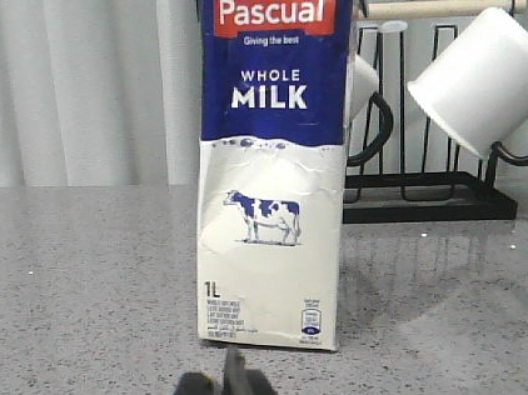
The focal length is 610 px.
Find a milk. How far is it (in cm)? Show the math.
Pixel: (272, 174)
Endpoints: (199, 175), (343, 175)
Size in the image = 343 - 199 = 144 px
Real size: about 6.9 cm
Distance = focal length * real size / size in the image = 610 * 6.9 / 144 = 29.2 cm
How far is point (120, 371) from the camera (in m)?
0.320
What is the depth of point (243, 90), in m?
0.288
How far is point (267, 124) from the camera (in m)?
0.291
